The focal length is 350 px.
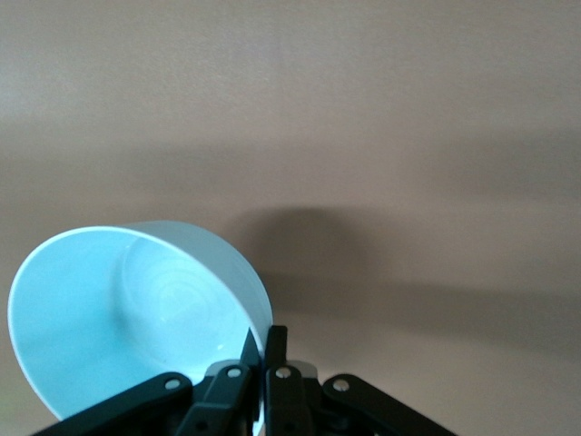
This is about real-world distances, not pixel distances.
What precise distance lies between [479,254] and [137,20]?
0.248 metres

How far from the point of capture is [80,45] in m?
0.240

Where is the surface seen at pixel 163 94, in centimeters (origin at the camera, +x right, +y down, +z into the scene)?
(-8.4, -8.1, 22.9)

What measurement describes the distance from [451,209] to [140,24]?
0.715 ft

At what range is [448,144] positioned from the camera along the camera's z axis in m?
0.179

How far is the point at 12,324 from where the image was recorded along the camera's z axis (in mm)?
147

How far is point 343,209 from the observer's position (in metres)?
0.209

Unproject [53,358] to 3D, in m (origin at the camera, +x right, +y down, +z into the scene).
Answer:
(-0.110, 0.064, 0.159)

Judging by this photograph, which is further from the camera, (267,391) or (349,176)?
(349,176)

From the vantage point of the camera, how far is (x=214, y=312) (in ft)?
0.601

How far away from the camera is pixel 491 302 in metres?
0.195

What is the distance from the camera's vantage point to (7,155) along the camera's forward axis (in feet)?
0.989

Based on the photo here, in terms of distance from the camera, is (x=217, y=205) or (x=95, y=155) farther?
(x=95, y=155)

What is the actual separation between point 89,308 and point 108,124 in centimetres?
14.0

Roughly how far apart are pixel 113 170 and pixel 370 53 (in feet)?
0.657

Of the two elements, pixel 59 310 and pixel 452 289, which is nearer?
pixel 59 310

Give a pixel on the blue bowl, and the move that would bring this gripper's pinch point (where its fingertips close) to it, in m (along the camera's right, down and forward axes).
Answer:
[137,319], offset (-0.073, -0.006, 0.025)

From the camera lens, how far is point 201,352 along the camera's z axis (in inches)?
7.50
